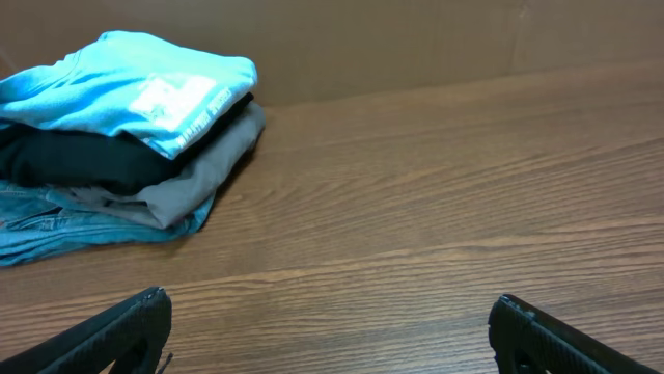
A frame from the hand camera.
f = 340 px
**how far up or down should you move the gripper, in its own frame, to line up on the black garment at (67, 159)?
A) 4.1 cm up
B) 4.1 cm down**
B)

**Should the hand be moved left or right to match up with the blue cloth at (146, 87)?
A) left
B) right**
A)

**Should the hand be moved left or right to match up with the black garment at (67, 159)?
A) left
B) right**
A)

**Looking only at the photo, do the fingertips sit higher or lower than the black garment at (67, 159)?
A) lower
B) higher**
A)

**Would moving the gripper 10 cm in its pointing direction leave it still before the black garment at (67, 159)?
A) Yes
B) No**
A)

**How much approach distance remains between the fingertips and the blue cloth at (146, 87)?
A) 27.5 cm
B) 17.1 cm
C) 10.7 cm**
A)

